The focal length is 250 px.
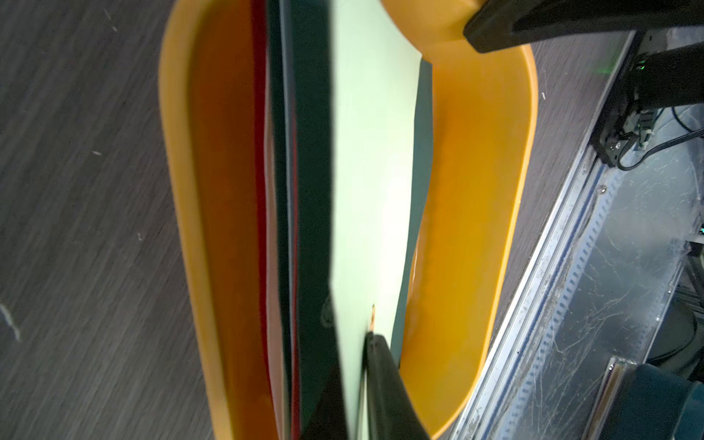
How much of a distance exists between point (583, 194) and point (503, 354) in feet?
0.722

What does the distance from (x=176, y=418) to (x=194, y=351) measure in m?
0.042

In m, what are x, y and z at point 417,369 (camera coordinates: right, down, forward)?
(0.041, 0.100, 0.167)

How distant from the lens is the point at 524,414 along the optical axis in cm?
34.1

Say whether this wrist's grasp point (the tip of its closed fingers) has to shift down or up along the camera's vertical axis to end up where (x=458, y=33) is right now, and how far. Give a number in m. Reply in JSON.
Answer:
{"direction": "up", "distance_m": 0.120}

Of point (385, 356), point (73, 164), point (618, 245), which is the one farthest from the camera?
point (618, 245)

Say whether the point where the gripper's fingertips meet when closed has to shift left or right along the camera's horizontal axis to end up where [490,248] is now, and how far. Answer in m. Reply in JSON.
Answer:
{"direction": "right", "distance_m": 0.077}

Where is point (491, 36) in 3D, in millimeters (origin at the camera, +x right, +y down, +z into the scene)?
(52, -63, 94)

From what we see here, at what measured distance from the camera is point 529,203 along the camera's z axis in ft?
0.905

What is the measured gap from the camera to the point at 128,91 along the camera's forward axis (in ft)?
0.395

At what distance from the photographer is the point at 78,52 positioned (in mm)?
111

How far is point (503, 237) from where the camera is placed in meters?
0.135

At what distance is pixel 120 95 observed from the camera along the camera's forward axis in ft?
0.392

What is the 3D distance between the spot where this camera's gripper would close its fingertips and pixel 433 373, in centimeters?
9.6

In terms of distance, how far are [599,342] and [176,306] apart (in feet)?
1.972

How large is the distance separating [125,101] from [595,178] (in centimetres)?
47.7

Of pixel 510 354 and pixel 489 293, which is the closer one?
pixel 489 293

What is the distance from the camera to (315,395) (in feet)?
0.198

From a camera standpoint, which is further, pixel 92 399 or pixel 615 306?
pixel 615 306

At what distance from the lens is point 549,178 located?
11.21 inches

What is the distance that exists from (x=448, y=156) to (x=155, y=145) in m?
0.166

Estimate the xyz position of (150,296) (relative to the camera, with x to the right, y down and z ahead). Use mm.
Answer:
(-116, 44, 138)

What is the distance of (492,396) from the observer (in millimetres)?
302

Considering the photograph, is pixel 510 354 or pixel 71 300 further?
pixel 510 354

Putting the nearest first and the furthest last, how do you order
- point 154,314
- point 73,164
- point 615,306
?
point 73,164 → point 154,314 → point 615,306

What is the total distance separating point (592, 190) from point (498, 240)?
0.301 metres

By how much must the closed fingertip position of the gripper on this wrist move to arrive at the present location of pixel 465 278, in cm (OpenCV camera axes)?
(6.8, -1.2, 5.9)
